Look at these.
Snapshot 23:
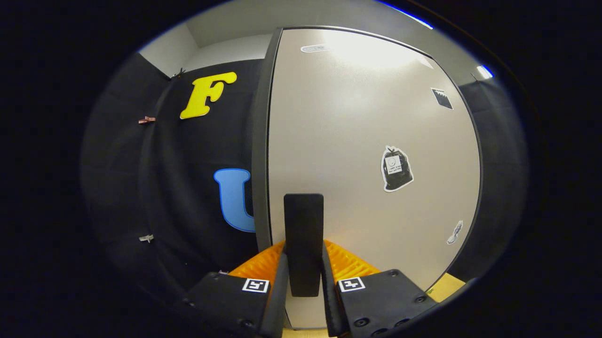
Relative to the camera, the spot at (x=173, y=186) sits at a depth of 520 millimeters.
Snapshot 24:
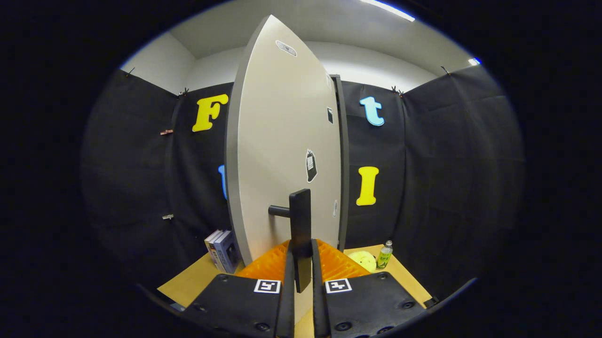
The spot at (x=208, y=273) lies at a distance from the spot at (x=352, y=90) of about 1634 millimeters.
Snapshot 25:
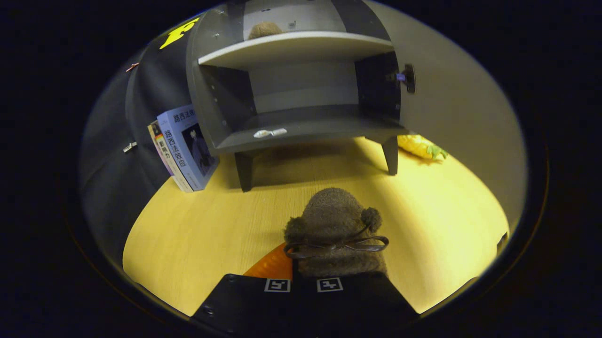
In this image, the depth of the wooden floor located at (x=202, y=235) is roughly 213 millimeters.
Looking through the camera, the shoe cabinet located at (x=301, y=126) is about 239 millimeters away.
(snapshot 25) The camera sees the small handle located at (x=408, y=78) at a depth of 143 millimeters.
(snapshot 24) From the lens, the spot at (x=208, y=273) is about 489 millimeters away.
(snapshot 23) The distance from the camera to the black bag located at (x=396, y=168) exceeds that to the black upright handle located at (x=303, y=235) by 37 millimeters.
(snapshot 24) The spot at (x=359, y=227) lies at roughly 1061 millimeters from the camera.
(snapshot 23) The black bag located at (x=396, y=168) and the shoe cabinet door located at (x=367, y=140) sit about 44 millimeters from each other.
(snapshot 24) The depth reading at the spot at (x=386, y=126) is 1002 millimeters.
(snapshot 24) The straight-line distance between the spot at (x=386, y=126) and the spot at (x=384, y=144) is 167 millimeters.
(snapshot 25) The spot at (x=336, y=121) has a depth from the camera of 249 millimeters.
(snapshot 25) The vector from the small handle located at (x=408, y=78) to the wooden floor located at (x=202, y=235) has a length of 453 millimeters.
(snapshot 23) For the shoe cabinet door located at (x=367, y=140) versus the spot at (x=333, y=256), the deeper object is the shoe cabinet door located at (x=367, y=140).
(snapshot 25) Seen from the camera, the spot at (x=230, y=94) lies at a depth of 252 millimeters.
